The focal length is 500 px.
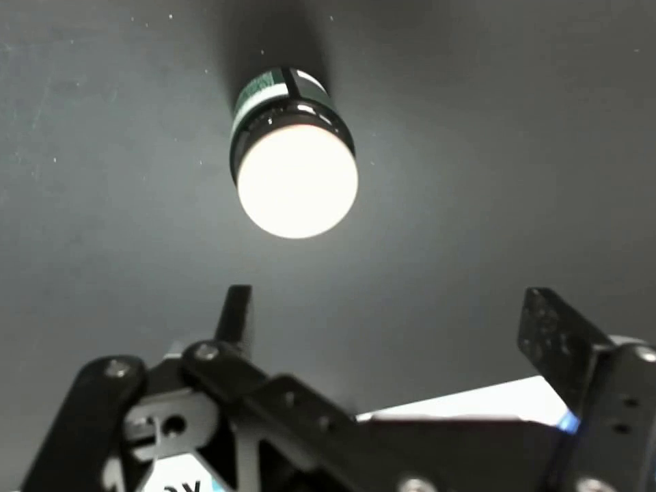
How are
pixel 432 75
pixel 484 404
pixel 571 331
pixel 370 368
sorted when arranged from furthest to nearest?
pixel 484 404, pixel 370 368, pixel 432 75, pixel 571 331

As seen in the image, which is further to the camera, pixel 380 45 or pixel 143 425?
pixel 380 45

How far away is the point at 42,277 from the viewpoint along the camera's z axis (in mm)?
357

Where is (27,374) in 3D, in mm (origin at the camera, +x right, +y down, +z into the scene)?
(-248, 107, 399)

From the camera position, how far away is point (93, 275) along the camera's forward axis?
363 millimetres

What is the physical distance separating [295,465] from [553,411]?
49.7 centimetres

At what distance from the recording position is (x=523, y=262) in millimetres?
417

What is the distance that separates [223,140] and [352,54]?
0.322ft

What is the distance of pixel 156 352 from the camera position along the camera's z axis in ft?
1.34

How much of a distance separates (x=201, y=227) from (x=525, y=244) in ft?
0.83

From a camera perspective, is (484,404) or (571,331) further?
(484,404)

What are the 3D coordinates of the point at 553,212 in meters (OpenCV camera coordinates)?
(0.172, -0.025, 0.397)

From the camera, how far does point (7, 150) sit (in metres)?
0.31

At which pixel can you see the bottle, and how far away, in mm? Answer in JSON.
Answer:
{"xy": [295, 178], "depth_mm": 227}

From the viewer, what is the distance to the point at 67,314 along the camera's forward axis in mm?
377

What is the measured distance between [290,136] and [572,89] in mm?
227

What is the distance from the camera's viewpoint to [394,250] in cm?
39.3

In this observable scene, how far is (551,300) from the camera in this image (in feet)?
0.49
